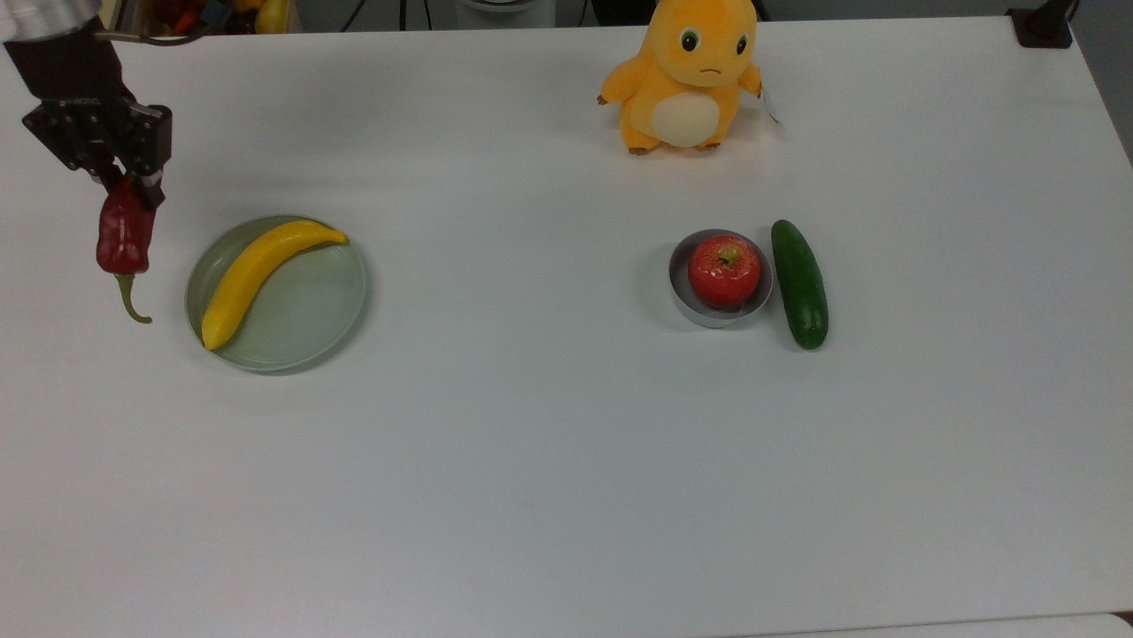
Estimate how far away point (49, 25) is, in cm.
60.1
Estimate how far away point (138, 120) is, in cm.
68.4
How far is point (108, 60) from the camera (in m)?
0.654
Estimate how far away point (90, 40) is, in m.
0.645
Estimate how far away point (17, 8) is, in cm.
58.6
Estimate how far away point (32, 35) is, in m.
0.600
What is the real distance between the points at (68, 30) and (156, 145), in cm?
10.7
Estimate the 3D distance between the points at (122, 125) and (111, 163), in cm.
7.1
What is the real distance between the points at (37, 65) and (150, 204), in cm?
15.3
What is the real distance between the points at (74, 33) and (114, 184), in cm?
14.7
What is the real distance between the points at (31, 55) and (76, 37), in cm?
3.5
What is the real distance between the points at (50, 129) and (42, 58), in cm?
10.8
